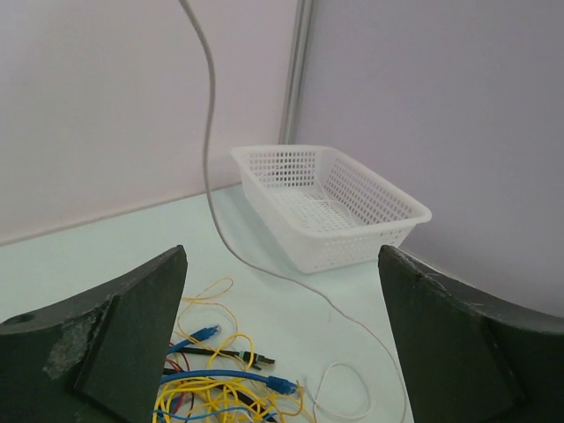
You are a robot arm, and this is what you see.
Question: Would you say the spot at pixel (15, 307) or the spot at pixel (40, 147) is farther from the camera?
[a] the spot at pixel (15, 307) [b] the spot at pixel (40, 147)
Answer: b

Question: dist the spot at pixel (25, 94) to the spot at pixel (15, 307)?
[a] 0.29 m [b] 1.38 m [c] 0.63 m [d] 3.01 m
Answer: a

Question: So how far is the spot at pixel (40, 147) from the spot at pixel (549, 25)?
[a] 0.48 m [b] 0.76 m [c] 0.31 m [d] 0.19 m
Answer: b

